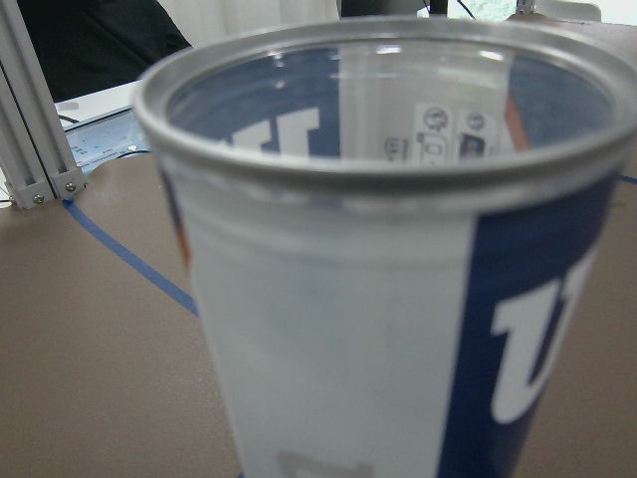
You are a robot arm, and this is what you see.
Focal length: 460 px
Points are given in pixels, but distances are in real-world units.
est. distance point <314, 408> to point <422, 368> ... 18 millimetres
est. distance point <466, 57> to point <383, 93> ... 20 millimetres
est. distance point <32, 214> to point <225, 301> ... 479 millimetres
point <225, 301> or point <551, 96> farther away ... point <551, 96>
point <314, 408> observed depth ... 71 millimetres
farther from camera (point <383, 93> vs point <422, 368>) ... point <383, 93>
